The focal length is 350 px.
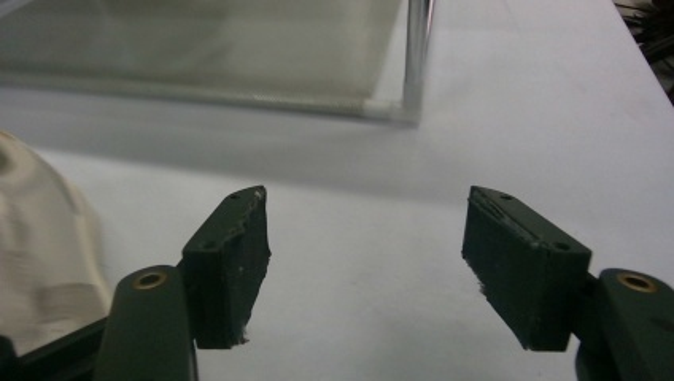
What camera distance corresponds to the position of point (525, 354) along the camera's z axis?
125 millimetres

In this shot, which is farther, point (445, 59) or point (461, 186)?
point (445, 59)

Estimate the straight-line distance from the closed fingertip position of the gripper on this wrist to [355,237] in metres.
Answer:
0.05

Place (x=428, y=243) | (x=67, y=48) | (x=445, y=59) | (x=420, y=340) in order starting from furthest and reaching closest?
(x=67, y=48) > (x=445, y=59) > (x=428, y=243) > (x=420, y=340)

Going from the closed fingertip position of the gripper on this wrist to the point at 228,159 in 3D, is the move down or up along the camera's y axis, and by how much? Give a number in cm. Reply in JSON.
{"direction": "up", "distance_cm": 2.5}

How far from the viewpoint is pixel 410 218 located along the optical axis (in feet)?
0.55

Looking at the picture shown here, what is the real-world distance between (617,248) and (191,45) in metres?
0.33

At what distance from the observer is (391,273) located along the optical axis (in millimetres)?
150

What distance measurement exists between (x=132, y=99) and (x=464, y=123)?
234 mm

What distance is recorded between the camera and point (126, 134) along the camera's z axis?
0.23 meters

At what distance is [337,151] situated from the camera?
0.20 m

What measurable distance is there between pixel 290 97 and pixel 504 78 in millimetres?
145

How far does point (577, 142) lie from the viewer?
0.625 ft

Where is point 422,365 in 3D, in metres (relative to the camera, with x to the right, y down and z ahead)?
(0.031, 0.065, 0.126)

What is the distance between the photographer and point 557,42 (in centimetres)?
25.5

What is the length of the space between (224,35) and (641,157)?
0.31 meters

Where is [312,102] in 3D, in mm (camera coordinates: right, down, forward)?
(-15, -57, 223)

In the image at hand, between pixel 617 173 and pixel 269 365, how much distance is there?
0.621 feet

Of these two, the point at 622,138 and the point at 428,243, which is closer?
the point at 428,243

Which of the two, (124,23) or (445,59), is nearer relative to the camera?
(445,59)

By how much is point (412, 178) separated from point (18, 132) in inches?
10.68

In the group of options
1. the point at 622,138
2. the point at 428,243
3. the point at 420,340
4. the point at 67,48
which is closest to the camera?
the point at 420,340

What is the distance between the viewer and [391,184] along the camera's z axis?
18.1 centimetres

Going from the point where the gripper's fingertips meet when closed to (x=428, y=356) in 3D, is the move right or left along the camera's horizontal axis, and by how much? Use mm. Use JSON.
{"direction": "right", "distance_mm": 25}

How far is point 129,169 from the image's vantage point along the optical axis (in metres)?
0.21

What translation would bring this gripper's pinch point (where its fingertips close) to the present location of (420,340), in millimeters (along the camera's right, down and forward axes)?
(23, 51, 19)

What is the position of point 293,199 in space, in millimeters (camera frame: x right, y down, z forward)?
(-22, 5, 181)
